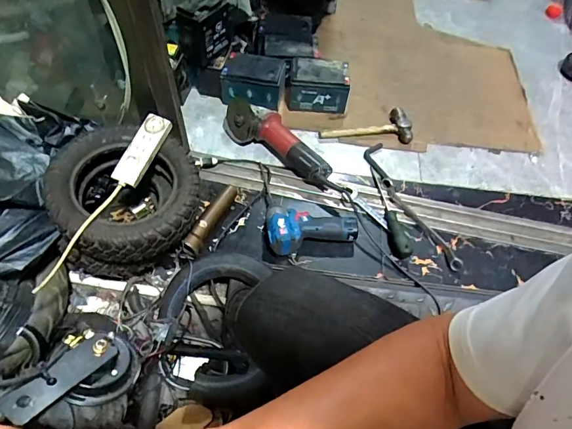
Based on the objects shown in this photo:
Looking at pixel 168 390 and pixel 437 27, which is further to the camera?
pixel 437 27

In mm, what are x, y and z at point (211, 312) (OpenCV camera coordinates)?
(-154, 203, 817)

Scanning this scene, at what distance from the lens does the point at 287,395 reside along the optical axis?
313mm

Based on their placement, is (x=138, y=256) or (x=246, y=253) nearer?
(x=138, y=256)

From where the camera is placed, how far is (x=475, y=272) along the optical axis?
2.735 feet

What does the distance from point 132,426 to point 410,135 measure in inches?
34.87

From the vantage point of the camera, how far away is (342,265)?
820 mm

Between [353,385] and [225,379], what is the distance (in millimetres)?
431

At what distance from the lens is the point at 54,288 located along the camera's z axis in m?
0.76

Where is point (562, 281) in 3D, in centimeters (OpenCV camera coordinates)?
(19.5, 4.7, 27.8)

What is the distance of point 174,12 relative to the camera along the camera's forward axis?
92.9 cm

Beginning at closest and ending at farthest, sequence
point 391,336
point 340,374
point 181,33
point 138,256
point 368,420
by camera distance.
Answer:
point 368,420 → point 340,374 → point 391,336 → point 138,256 → point 181,33

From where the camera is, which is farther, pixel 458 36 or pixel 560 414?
pixel 458 36

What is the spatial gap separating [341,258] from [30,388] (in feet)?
2.07

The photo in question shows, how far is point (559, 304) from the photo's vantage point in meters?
0.27

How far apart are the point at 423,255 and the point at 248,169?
439 millimetres

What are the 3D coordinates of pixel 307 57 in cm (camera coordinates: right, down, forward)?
(5.9, -41.9, 105.3)

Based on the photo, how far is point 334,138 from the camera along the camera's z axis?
1.01 metres

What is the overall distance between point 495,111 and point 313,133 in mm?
517

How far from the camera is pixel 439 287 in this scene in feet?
2.64

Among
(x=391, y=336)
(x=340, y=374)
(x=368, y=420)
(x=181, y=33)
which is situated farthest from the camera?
(x=181, y=33)

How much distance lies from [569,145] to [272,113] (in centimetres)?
80.5

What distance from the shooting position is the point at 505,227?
888 mm
